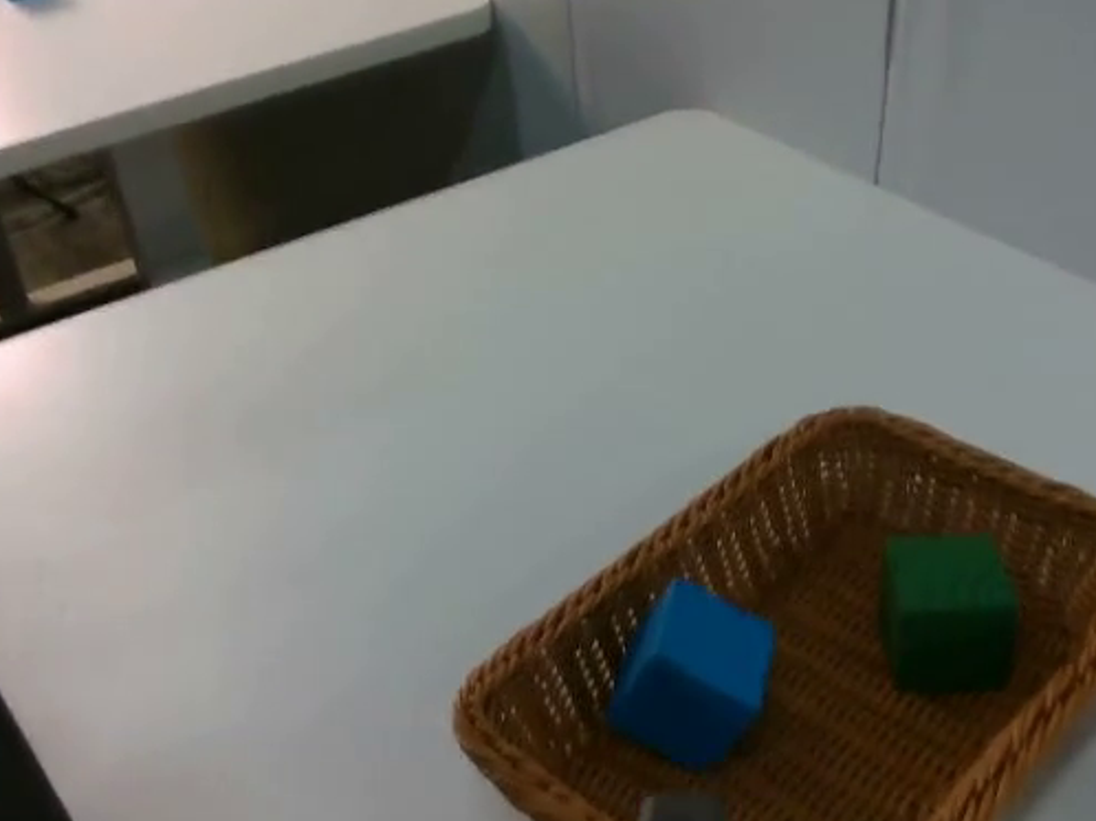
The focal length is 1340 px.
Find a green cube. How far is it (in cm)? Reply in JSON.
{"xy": [947, 588], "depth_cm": 58.0}
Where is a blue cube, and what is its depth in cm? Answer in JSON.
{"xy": [692, 683], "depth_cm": 53.7}
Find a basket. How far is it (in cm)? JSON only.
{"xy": [863, 786], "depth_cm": 56.4}
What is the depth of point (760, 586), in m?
0.65
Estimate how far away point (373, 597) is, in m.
0.68
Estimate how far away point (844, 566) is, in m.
0.67
